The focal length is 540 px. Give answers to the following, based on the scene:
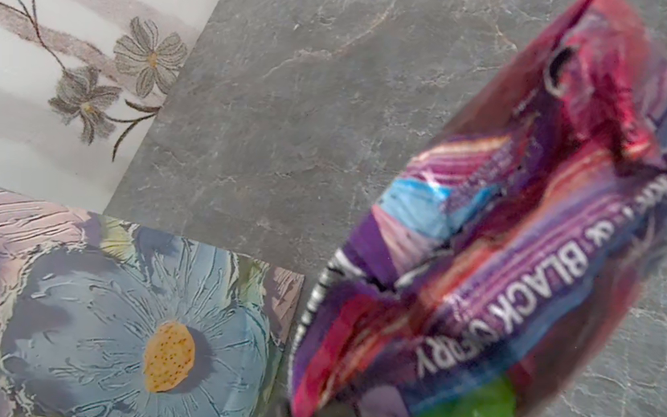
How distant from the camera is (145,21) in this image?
0.733m

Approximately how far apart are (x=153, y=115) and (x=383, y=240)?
751 mm

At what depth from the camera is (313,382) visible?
0.318ft

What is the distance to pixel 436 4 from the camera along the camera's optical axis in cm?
44.4

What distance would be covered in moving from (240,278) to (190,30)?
0.510m

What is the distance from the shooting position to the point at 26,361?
26.4 cm

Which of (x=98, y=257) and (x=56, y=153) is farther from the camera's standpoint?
(x=56, y=153)

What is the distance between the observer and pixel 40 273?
27.4 cm

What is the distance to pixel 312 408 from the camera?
96mm

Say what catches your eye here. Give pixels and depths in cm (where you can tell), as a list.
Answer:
- purple snack packet (508, 259)
- bag (50, 325): 27.4 cm

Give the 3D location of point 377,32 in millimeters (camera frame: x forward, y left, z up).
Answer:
(480, -39, 150)

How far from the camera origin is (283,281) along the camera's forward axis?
0.421 metres

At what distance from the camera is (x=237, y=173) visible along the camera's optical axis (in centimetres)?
55.3

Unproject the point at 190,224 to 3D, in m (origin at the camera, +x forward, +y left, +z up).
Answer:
(0.576, 0.152, -0.013)

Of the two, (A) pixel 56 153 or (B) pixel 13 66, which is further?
(A) pixel 56 153

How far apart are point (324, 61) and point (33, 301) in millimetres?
338

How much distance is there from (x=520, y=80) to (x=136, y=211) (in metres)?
0.638

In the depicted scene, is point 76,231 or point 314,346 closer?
point 314,346
